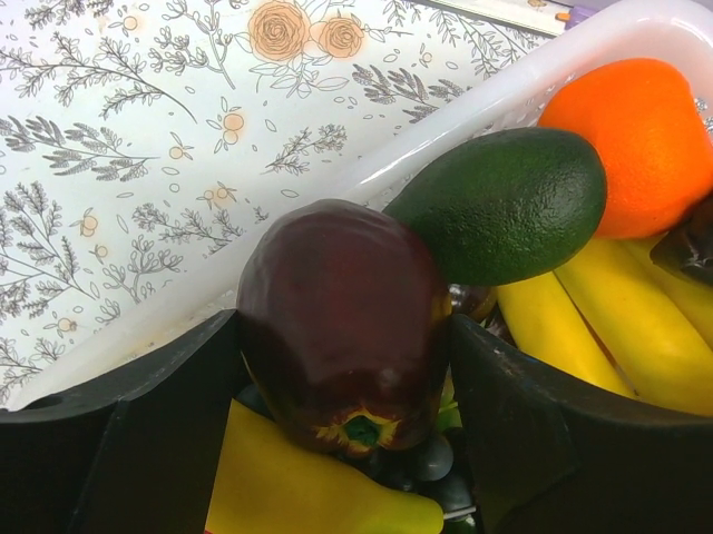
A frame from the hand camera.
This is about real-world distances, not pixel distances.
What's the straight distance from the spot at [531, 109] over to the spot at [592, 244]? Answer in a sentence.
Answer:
A straight line from the spot at [531, 109] to the spot at [592, 244] would be 7 centimetres long.
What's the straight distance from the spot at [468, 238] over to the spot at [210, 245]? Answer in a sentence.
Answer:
A straight line from the spot at [468, 238] to the spot at [210, 245] would be 19 centimetres long.
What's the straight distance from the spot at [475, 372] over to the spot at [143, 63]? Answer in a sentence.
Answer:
A straight line from the spot at [475, 372] to the spot at [143, 63] would be 29 centimetres long.
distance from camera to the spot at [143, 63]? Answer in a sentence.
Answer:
From where the picture was taken, the spot at [143, 63] is about 28 centimetres away.
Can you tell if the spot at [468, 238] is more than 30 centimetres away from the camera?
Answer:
no
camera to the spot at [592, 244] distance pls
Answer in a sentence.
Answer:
Along the camera's viewing axis, the spot at [592, 244] is 21 centimetres out.
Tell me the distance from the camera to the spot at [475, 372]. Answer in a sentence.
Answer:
Along the camera's viewing axis, the spot at [475, 372] is 12 centimetres out.
